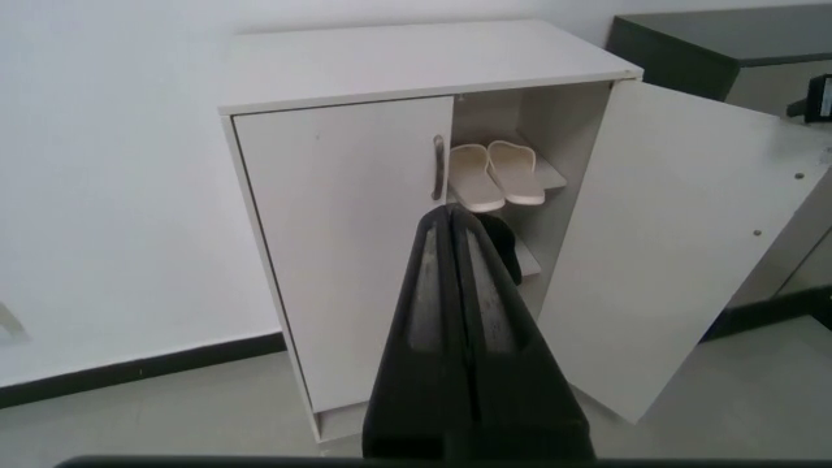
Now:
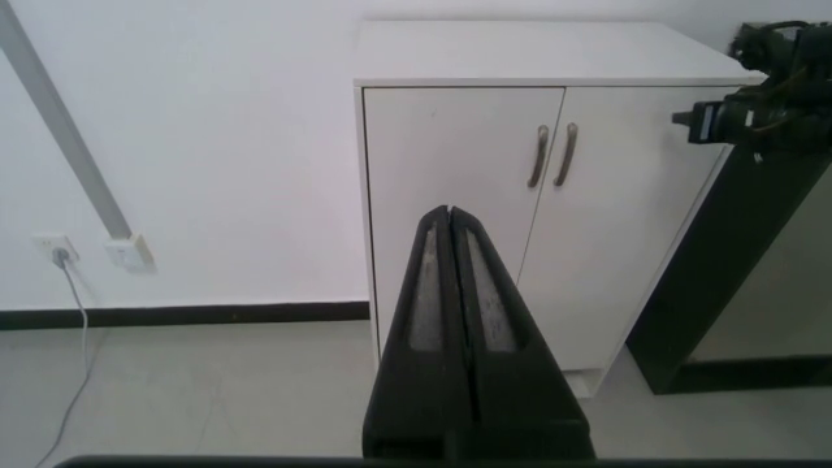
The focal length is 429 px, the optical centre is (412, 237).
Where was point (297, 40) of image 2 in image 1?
[159, 61]
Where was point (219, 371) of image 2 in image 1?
[126, 438]
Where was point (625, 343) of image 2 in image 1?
hidden
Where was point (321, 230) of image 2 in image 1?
[225, 264]
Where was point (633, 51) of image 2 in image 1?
[518, 51]
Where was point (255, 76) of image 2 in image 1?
[114, 104]
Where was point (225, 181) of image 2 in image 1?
[99, 226]
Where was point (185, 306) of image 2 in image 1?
[75, 371]
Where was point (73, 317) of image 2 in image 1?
out of view
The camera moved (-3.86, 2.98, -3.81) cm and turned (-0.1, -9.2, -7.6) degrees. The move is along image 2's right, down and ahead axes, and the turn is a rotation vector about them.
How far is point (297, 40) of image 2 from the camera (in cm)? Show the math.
Same point in image 1: (159, 61)
Lens distortion: small
Without the rotation = (159, 61) rotated by (0.1, 9.2, 7.6) degrees = (267, 47)
Shift in x = 267 - 297 = -30 px
Pixels from centre = 267 - 412 = -145 px
Depth = (focal length * move right - pixels from centre * move ahead) / shift = (429 * (-3.86) - (-145) * (-3.81)) / (-30) = (-1655.94 - 552.45) / (-30) = -2208.39 / (-30) = 73.6 cm
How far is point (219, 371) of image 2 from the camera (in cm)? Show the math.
Same point in image 1: (126, 438)
Lens distortion: small
Without the rotation = (126, 438) rotated by (0.1, 9.2, 7.6) degrees = (196, 387)
Shift in x = 196 - 219 = -23 px
Pixels from centre = 196 - 412 = -216 px
Depth = (focal length * move right - pixels from centre * move ahead) / shift = (429 * (-3.86) - (-216) * (-3.81)) / (-23) = (-1655.94 - 822.96) / (-23) = -2478.9 / (-23) = 107.8 cm
